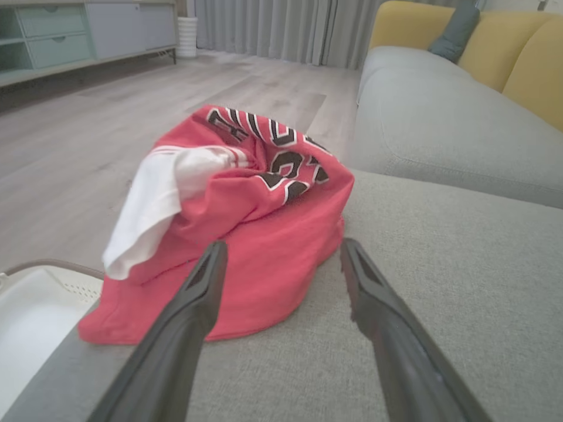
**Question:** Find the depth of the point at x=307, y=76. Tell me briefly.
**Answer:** Roughly 279.3 cm.

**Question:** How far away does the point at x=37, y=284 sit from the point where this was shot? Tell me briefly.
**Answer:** 50.4 cm.

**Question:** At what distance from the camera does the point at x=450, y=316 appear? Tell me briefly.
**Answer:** Close to 21.1 cm.

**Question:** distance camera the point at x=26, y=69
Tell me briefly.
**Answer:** Depth: 153.6 cm.

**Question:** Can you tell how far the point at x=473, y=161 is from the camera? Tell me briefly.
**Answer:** Maybe 55.6 cm.

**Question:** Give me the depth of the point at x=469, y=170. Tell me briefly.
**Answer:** Roughly 54.6 cm.

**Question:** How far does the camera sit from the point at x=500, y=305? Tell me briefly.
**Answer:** I'd estimate 22.1 cm.

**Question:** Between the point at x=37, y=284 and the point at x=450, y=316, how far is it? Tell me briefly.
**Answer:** ~64.6 cm

